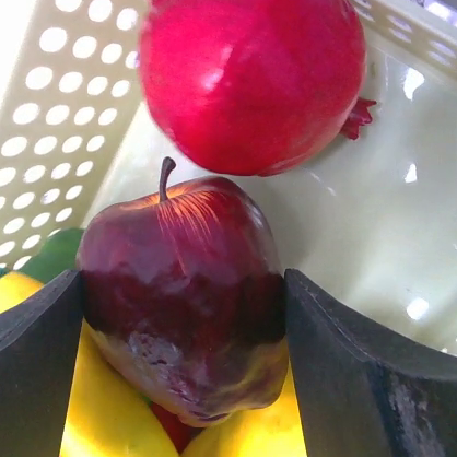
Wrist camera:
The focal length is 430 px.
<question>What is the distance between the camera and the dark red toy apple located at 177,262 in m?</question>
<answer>The dark red toy apple located at 177,262 appears at a camera distance of 0.120m.</answer>
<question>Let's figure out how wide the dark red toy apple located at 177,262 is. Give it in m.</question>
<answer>The real width of the dark red toy apple located at 177,262 is roughly 0.063m.</answer>
